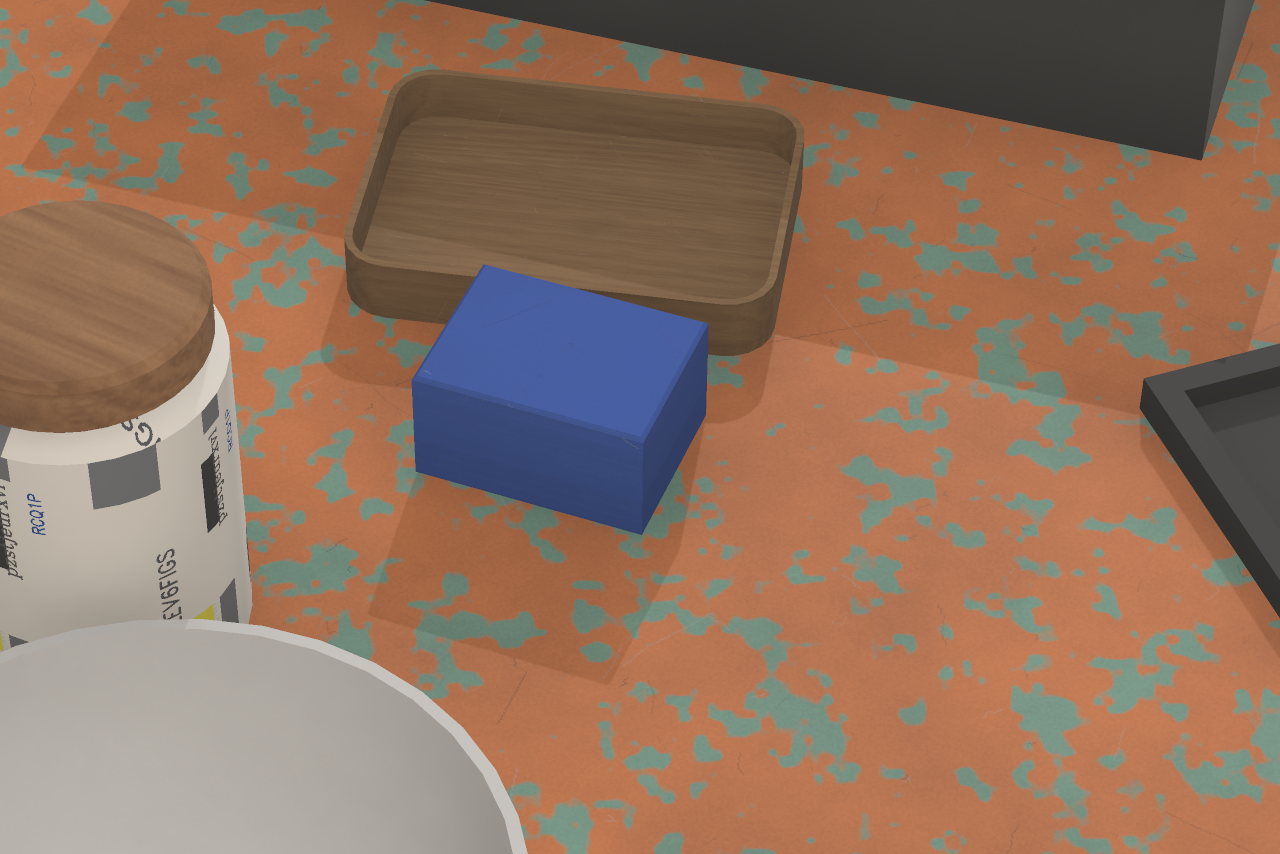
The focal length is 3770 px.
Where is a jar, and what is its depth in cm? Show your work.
Location: (114, 427)
Edge pixels: (125, 621), (126, 206)
Apparent size = √((126 − 125)² + (621 − 206)²) = 415 px
Actual size ≈ 9.2 cm
Depth = focal length × actual size / apparent size = 3770 × 9.2 / 415 = 83.6 cm
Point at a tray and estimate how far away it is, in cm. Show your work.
Location: (577, 199)
Edge pixels: (359, 186), (792, 235)
Apparent size = √((792 − 359)² + (235 − 186)²) = 436 px
Actual size ≈ 11.3 cm
Depth = focal length × actual size / apparent size = 3770 × 11.3 / 436 = 97.7 cm
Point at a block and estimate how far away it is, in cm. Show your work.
Location: (560, 398)
Edge pixels: (424, 359), (694, 434)
Apparent size = √((694 − 424)² + (434 − 359)²) = 280 px
Actual size ≈ 7.0 cm
Depth = focal length × actual size / apparent size = 3770 × 7.0 / 280 = 94.2 cm
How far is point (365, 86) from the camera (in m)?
1.030
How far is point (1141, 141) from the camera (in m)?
1.012
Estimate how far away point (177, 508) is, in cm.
82.4
